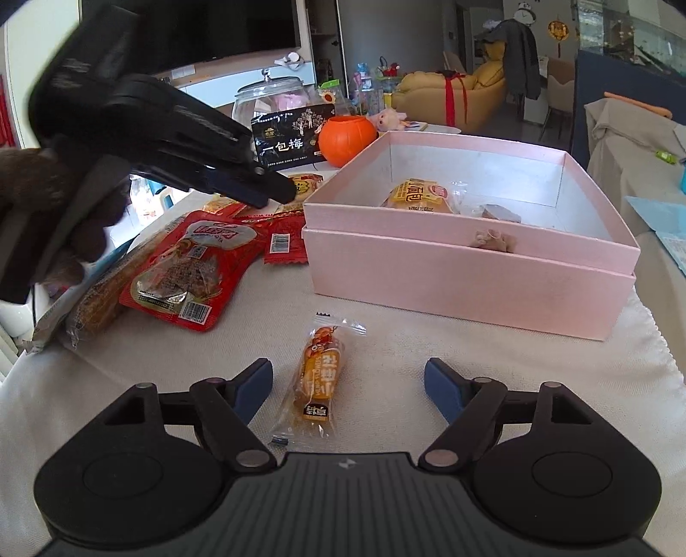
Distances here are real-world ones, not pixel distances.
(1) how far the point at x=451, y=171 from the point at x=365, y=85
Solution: 130.8in.
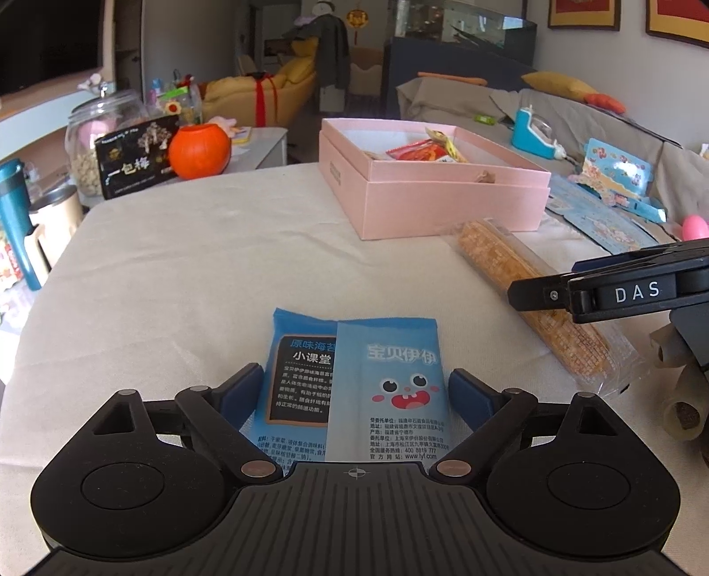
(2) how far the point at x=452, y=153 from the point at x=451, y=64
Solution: 70.4in.
